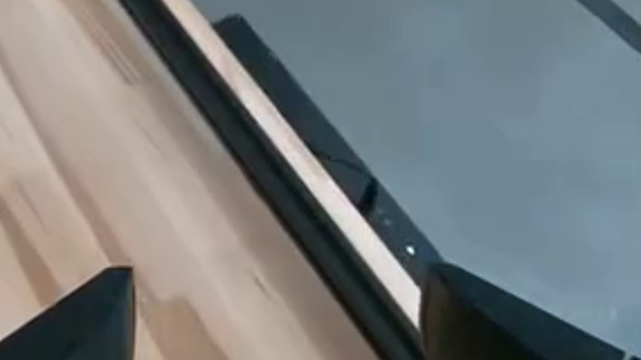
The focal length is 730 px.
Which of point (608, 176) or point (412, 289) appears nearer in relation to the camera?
point (412, 289)

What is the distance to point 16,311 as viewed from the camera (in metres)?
0.377

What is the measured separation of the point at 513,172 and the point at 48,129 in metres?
1.257

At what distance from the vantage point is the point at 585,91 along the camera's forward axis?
1.724 m

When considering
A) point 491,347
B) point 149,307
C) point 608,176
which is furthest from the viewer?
point 608,176

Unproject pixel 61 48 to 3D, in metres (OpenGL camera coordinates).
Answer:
(-0.178, 0.090, -0.478)

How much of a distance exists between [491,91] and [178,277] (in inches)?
54.38

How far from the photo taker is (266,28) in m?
1.689

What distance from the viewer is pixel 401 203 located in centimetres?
148.0

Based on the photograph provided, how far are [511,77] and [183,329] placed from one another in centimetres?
145.1

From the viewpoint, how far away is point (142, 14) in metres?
0.493

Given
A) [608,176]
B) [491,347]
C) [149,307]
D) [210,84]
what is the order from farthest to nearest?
1. [608,176]
2. [210,84]
3. [149,307]
4. [491,347]

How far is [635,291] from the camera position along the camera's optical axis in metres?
1.451

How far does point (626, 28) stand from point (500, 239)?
73.4 cm

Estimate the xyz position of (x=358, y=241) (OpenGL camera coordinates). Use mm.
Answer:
(20, -35, -419)

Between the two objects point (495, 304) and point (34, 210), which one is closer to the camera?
point (495, 304)

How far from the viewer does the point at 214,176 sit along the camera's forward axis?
1.448 feet

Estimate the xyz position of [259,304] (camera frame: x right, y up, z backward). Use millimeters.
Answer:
(-35, -69, -401)

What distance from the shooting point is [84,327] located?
8.0 centimetres

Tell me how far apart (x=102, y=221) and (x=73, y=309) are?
342 millimetres

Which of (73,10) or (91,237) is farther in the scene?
(73,10)

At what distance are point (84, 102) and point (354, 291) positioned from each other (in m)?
0.212

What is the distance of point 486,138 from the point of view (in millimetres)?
1606
